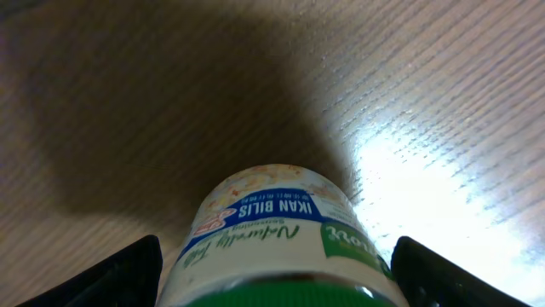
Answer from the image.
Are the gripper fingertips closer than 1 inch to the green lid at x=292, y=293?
No.

